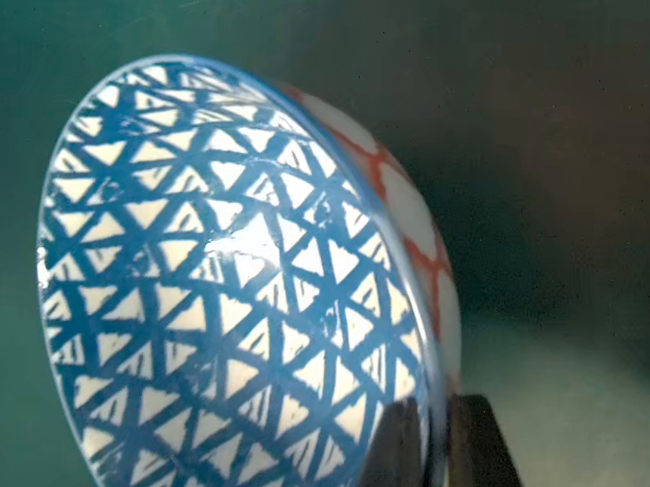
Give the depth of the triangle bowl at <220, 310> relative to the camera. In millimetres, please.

163mm

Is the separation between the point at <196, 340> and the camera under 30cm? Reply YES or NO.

YES

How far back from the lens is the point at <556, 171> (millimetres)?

136mm

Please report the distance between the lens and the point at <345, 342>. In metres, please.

0.142m

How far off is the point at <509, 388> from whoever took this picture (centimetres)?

14.6cm

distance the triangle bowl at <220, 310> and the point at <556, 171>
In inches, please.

4.0in

